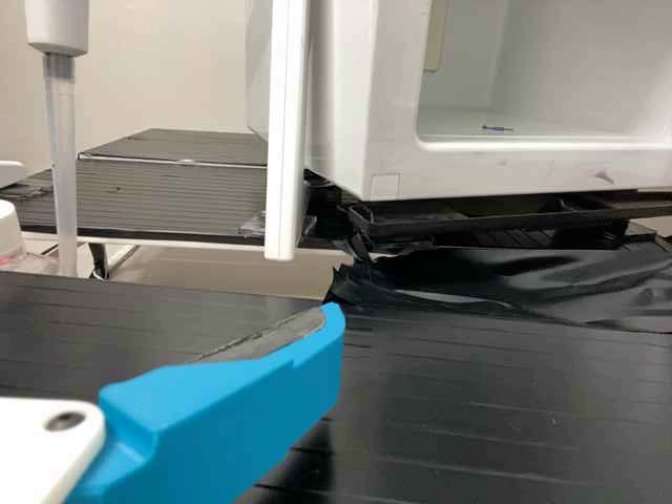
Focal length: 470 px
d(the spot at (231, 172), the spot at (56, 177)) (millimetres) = 253
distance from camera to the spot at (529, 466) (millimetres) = 162
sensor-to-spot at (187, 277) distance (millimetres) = 349
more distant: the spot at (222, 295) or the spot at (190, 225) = spot at (190, 225)
